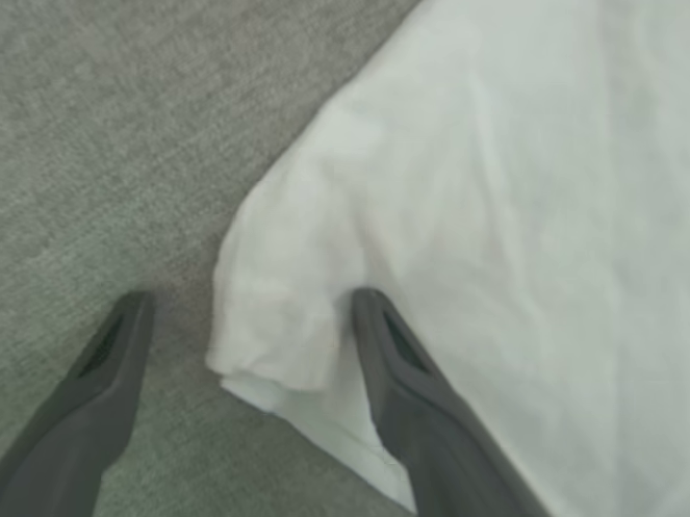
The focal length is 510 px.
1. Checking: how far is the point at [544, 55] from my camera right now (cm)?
10.8
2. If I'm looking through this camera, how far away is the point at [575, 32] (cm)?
10.8
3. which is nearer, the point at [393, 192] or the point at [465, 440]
point at [465, 440]
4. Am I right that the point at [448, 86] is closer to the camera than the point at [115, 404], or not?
No.
